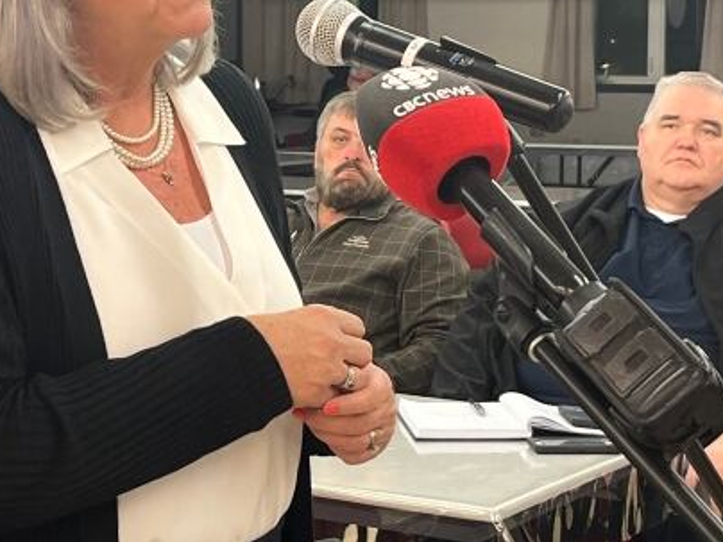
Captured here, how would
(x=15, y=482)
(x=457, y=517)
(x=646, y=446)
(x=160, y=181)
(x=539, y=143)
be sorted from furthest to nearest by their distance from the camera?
(x=539, y=143), (x=457, y=517), (x=160, y=181), (x=15, y=482), (x=646, y=446)

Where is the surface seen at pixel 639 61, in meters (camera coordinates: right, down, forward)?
(2.27, -1.71, 14.21)

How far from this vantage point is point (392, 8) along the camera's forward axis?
14.7 m

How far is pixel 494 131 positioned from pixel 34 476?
0.41 metres

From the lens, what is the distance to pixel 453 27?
48.3ft

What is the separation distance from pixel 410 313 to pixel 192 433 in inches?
108

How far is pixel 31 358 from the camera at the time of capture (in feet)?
4.16

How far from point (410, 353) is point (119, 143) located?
2.54 metres

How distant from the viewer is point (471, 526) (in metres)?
2.63

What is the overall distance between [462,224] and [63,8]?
35cm

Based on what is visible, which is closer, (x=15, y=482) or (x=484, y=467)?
(x=15, y=482)

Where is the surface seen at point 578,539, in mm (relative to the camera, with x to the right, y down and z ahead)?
(359, 444, 2891)

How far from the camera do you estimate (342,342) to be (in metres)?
1.31

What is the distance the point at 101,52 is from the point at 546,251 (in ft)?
1.61

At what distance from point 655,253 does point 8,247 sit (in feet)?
8.73

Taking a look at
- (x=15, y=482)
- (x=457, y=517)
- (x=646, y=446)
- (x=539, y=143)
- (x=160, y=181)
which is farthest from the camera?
(x=539, y=143)

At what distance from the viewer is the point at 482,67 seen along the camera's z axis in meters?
1.36

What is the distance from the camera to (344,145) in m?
4.16

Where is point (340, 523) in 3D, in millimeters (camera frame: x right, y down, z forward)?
(-33, 402, 2757)

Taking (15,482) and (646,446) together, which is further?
(15,482)

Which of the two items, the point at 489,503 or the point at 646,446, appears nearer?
the point at 646,446

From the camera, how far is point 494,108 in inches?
45.9

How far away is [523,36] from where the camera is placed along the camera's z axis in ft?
47.3
